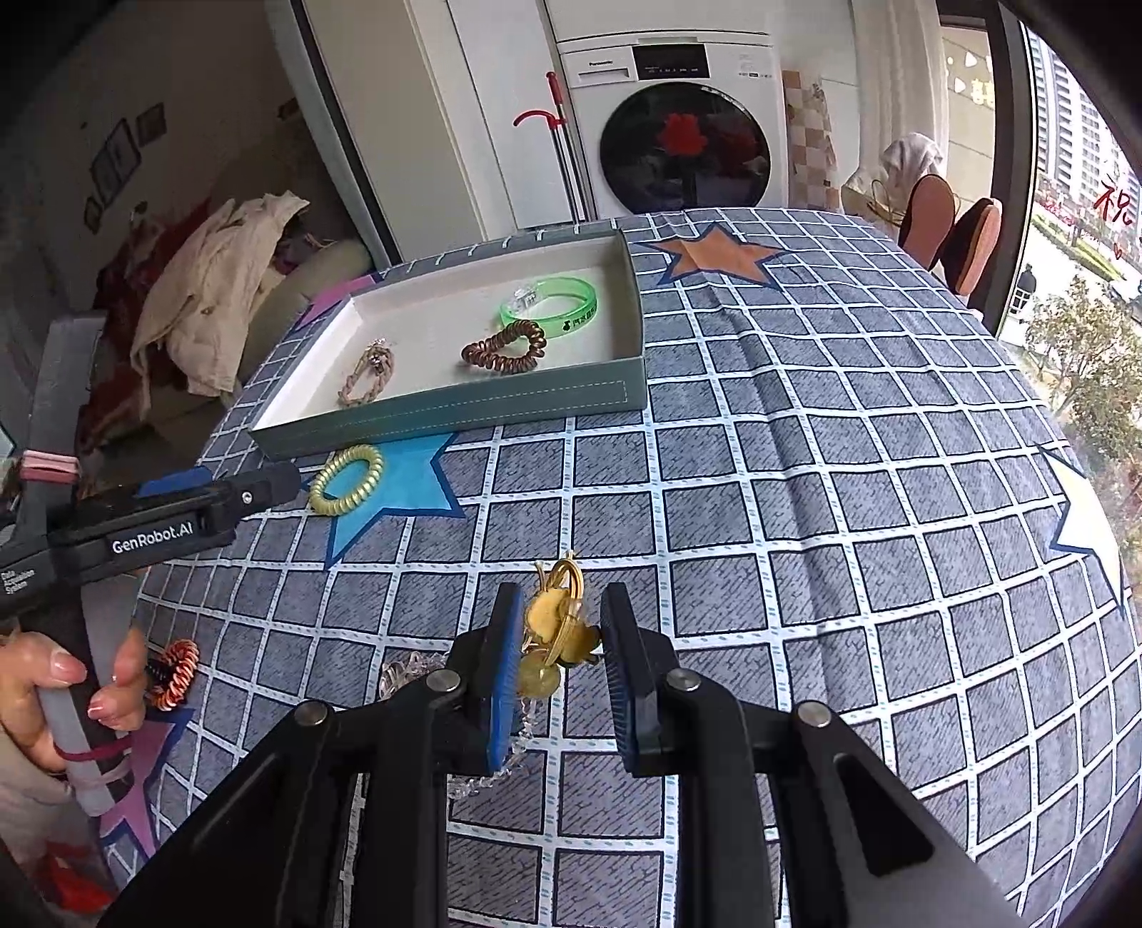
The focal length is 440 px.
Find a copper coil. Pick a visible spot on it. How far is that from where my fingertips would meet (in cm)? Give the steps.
Where the fingertips would meet: pixel (562, 608), depth: about 12.9 cm
Copper coil: pixel (482, 352), depth: about 28.3 cm
Forward = object depth - fingertip depth = 28.3 - 12.9 = 15.4 cm
Right of the fingertips: about -5.3 cm
Down from the fingertips: about -12.7 cm
Distance = sqrt(forward^2 + right^2 + down^2) = sqrt(15.4^2 + (-5.3)^2 + (-12.7)^2) = 20.7 cm
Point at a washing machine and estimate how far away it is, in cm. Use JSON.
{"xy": [679, 120], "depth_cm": 85.2}
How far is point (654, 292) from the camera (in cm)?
32.2
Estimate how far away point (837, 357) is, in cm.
23.7
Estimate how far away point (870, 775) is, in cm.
4.3
